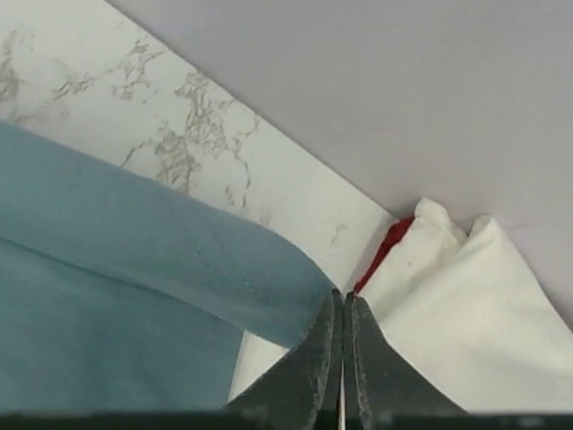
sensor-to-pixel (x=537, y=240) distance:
35.1 centimetres
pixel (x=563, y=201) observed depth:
31.0 centimetres
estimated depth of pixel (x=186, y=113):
37.0 centimetres
